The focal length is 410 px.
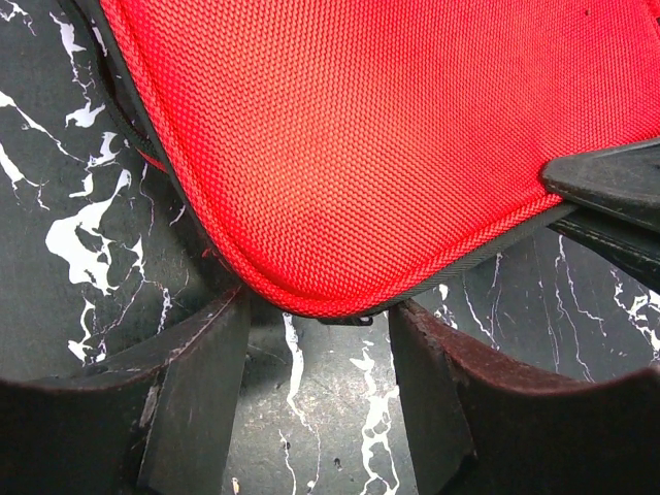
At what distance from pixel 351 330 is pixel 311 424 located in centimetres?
5.1

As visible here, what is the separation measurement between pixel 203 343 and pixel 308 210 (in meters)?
0.04

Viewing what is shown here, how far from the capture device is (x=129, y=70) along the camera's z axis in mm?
102

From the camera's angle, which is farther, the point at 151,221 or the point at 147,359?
the point at 151,221

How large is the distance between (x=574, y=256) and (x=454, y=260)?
0.18 meters

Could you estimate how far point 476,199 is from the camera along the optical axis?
0.14 m

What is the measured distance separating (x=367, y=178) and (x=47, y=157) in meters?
0.15

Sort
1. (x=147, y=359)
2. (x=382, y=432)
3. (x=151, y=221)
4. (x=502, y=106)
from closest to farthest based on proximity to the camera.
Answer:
(x=147, y=359) → (x=502, y=106) → (x=151, y=221) → (x=382, y=432)

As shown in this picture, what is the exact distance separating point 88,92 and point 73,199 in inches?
2.06

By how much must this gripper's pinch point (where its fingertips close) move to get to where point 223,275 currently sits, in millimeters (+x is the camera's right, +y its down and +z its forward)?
(-47, -6, 50)

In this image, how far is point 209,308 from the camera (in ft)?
0.42

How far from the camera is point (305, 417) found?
0.20m

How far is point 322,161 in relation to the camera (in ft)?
0.38

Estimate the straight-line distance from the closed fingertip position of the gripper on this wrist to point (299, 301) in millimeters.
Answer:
35

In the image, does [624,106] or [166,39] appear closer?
[166,39]

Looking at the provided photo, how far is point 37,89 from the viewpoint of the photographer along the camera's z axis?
0.18m

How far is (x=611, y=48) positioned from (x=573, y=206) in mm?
77

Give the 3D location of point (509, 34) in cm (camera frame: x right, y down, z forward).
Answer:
(7.3, -8.4, 15.6)

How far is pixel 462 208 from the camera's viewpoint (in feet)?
0.44

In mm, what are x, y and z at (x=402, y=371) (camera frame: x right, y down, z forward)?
(23, 36, 119)

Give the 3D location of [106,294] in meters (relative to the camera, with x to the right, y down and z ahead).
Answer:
(-0.099, 0.020, 0.184)

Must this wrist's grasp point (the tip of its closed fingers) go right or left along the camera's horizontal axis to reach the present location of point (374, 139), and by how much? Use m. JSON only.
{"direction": "right", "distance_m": 0.018}

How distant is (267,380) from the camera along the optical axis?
0.655 feet

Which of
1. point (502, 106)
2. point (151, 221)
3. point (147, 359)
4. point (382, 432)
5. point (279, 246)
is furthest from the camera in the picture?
point (382, 432)

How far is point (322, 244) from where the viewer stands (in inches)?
4.49

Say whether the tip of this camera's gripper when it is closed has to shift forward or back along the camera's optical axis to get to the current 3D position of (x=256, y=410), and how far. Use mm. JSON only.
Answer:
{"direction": "forward", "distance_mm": 48}

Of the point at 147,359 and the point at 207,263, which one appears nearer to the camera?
the point at 147,359
